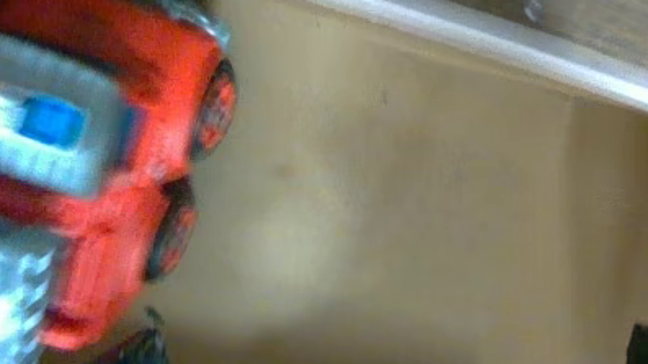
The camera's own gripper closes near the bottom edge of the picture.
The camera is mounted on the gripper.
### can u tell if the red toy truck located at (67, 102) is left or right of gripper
left

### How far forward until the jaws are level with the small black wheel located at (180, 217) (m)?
0.084 meters

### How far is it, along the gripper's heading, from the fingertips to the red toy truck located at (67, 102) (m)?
0.039 meters

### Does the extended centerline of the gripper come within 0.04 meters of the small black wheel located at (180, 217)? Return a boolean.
false

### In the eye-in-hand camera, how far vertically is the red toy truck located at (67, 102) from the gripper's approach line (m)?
up by 0.035 meters

